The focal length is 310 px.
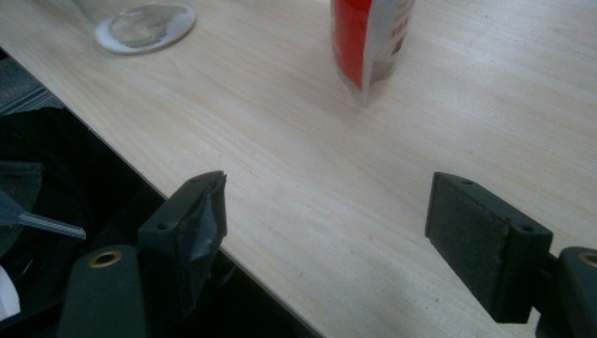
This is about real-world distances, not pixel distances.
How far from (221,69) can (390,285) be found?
0.551 ft

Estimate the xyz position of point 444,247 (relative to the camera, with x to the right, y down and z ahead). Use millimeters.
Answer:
(42, 23, 88)

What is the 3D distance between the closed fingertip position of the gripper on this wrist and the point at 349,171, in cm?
4.7

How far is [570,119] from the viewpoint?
0.545 feet

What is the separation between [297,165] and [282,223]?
0.109 feet

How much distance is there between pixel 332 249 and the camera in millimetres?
133

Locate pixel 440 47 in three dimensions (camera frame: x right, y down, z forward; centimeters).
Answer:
(9.7, -8.3, 20.8)

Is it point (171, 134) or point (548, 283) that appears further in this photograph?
point (171, 134)

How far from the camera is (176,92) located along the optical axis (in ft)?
0.651

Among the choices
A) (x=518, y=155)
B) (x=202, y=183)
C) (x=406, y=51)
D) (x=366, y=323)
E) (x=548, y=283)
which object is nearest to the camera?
(x=548, y=283)

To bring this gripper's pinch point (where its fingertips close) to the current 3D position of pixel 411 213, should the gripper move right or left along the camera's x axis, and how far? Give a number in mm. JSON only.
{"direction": "right", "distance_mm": 43}

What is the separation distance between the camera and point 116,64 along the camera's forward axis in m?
0.220

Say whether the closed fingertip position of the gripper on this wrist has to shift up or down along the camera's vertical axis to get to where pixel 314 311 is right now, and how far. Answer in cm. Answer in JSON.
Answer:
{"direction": "down", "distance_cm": 4.9}

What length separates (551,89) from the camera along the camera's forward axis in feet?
0.589

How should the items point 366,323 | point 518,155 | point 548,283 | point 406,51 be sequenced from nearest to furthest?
1. point 548,283
2. point 366,323
3. point 518,155
4. point 406,51

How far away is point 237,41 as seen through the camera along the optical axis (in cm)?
22.6

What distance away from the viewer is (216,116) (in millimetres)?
184

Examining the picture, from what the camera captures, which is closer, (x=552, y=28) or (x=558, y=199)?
(x=558, y=199)

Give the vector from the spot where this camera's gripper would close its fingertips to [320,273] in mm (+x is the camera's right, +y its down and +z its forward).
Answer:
(0, 37, 15)

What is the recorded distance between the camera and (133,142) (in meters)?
0.176

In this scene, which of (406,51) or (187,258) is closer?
(187,258)

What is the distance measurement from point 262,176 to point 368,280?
0.070 meters

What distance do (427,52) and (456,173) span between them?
97mm

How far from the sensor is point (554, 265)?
64mm

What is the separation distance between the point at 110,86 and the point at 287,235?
0.165 m

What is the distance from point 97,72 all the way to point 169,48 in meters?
0.053

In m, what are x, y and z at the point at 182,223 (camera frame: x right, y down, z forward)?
(-0.024, 0.012, 0.065)
